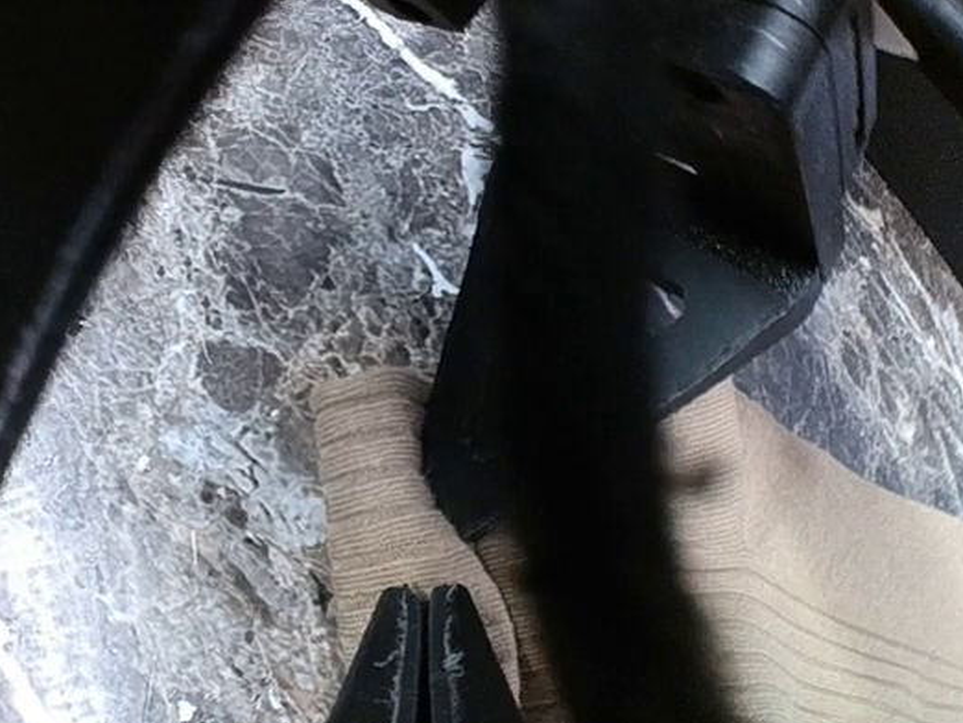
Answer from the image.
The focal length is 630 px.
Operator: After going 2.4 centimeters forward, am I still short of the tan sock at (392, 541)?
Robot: no
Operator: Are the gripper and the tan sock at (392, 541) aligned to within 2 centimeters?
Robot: yes
